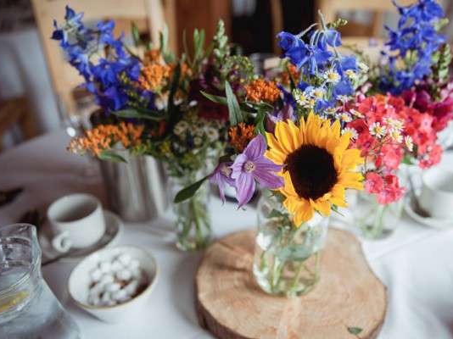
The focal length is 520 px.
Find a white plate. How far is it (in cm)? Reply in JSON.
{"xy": [81, 253], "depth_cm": 72.0}
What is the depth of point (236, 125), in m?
0.53
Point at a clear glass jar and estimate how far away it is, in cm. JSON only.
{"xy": [287, 250], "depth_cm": 63.2}
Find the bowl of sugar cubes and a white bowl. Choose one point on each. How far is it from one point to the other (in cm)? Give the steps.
Bowl of sugar cubes: pixel (114, 282), depth ≈ 64.7 cm
White bowl: pixel (120, 308), depth ≈ 60.6 cm
Gap in the image plane ≈ 3.0 cm
Depth gap = 64.7 − 60.6 = 4.1 cm
Distance = √(gap in the image plane² + depth gap²) = √(3.0² + 4.1²) = 5.1 cm
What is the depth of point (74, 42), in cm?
63.5
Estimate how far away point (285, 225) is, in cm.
60.8
